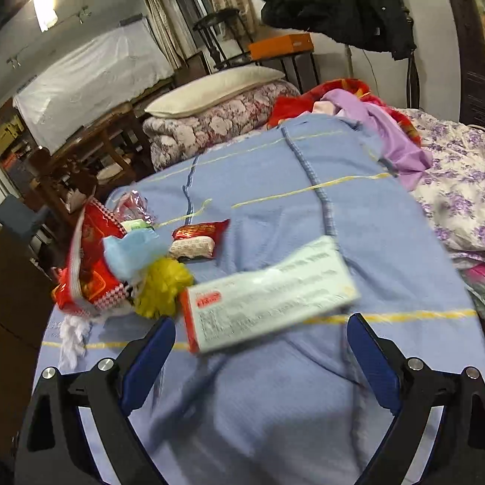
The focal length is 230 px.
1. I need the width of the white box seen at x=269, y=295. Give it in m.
Probably around 0.041 m.
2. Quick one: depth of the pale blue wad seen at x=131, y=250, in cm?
13.2 cm, roughly.
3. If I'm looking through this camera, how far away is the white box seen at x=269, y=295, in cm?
The depth is 14.0 cm.
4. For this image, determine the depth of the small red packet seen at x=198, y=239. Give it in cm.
19.3 cm or so.
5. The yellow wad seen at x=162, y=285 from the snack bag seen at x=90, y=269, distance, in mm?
I'd say 58 mm.
